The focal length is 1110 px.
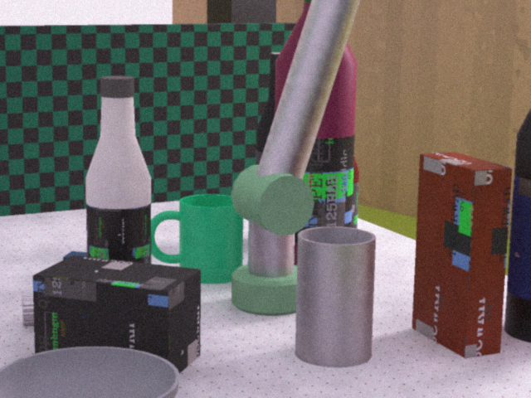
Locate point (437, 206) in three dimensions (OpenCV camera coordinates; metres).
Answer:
(0.154, 0.007, 0.992)

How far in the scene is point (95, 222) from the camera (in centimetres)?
101.3

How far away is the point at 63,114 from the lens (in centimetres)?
148.9

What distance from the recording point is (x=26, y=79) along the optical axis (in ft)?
4.78

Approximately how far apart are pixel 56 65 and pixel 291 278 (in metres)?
0.55

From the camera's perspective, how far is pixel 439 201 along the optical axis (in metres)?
0.99

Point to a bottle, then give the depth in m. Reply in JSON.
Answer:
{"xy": [118, 182], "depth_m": 1.001}

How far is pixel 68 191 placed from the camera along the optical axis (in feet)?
4.96

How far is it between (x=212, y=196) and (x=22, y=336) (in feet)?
0.99

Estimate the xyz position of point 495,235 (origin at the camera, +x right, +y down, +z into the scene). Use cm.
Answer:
(19.8, 3.1, 95.6)

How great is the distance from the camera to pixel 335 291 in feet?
3.05

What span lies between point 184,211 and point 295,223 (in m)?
0.16

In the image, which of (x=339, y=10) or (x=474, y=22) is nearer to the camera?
(x=339, y=10)

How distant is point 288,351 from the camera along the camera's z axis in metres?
0.98

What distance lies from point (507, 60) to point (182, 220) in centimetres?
363.9

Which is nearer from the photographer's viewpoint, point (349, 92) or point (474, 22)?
point (349, 92)

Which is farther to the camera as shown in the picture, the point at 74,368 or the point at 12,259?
the point at 12,259

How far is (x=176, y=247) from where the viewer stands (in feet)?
4.37
